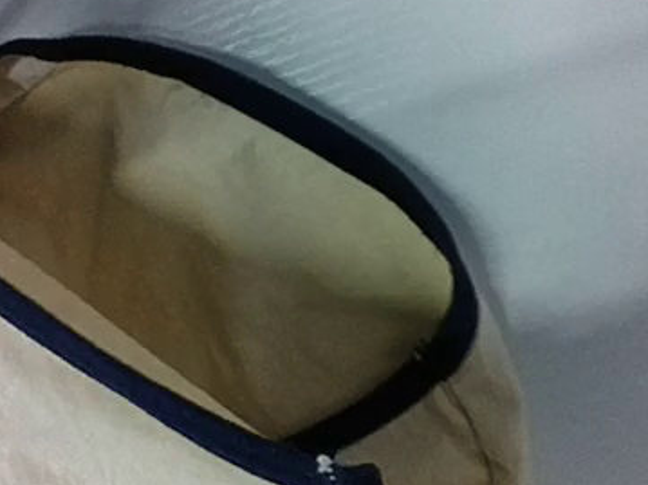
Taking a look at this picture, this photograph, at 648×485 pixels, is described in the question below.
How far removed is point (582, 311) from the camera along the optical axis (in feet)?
0.404

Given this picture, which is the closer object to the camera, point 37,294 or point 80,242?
point 37,294

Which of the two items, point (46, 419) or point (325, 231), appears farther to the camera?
point (46, 419)

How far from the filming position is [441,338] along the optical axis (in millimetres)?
125

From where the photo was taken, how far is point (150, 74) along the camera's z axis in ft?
0.459

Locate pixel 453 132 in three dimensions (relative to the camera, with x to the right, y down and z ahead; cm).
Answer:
(2.7, -2.3, 12.7)

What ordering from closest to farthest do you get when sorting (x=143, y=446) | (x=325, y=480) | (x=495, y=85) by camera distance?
(x=325, y=480) → (x=495, y=85) → (x=143, y=446)

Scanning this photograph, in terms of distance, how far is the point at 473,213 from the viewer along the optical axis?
0.418 feet

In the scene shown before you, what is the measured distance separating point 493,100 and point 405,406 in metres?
0.067

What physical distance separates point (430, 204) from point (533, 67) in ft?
0.120

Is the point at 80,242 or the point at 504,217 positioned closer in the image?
the point at 504,217

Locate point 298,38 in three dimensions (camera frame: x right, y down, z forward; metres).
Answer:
(-0.006, -0.045, 0.134)

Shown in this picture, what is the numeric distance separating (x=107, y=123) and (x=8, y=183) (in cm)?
3.8

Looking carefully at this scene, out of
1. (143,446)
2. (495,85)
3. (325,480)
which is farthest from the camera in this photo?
(143,446)

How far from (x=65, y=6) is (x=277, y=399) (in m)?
0.115

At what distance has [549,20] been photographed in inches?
4.68

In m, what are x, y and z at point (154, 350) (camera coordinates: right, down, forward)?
(-0.041, 0.026, 0.145)

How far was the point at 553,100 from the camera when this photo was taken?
12.1 centimetres

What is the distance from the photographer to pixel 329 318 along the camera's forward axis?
5.18 inches

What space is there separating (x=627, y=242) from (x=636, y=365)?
27 mm

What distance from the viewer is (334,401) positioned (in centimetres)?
13.3

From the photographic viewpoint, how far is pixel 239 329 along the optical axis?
0.453 ft

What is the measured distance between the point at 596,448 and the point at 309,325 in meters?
0.070
